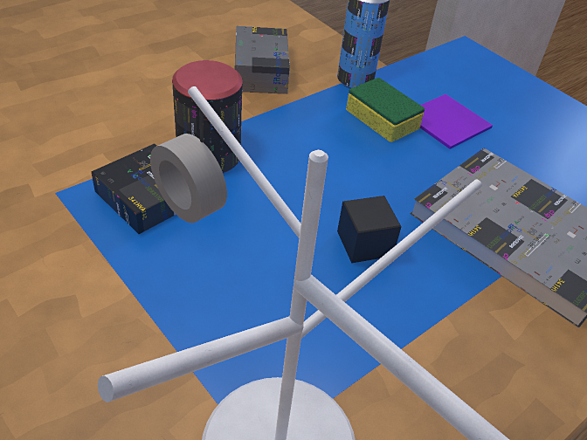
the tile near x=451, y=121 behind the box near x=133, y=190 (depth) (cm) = 18.0
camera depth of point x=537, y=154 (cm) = 80.8
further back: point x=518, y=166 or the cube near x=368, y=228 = point x=518, y=166
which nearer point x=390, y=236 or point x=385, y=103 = point x=390, y=236
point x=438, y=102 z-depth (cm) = 86.7
